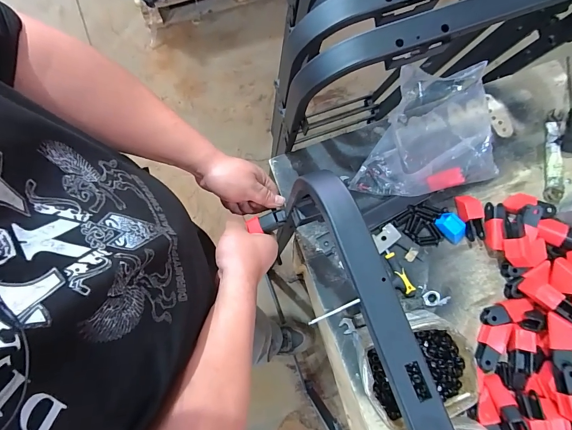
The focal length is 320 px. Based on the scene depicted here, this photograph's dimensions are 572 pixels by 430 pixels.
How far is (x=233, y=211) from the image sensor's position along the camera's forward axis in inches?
18.65

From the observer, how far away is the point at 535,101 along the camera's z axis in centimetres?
66.3

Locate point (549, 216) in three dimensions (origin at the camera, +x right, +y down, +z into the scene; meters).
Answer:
(0.476, 0.002, 0.587)

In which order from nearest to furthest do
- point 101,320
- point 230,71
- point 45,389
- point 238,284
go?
1. point 45,389
2. point 101,320
3. point 238,284
4. point 230,71

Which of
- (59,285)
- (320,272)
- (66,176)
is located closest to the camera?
(59,285)

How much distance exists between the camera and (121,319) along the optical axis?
0.240m

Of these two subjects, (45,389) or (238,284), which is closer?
(45,389)

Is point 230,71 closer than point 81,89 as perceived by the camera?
No

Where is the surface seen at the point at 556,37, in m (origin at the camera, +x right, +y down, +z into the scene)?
(0.465, -0.304, 0.565)

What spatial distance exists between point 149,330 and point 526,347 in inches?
23.26

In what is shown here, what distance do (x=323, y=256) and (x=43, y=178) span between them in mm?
446

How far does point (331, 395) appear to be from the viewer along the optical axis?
4.265ft

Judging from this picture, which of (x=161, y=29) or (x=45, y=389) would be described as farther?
(x=161, y=29)

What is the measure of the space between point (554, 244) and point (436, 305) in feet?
0.775

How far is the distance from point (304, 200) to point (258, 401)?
1.160m

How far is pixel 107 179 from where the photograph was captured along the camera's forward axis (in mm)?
293

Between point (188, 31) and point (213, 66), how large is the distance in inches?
9.70

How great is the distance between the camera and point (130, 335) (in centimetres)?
24.4

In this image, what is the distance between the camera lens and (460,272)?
59.0 centimetres

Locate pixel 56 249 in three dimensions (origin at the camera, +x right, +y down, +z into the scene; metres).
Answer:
(-0.158, 0.024, 0.213)

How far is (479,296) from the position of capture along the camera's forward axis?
0.584 m

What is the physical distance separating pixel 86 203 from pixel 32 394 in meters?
0.141

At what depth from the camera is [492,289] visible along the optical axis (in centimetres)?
58.7
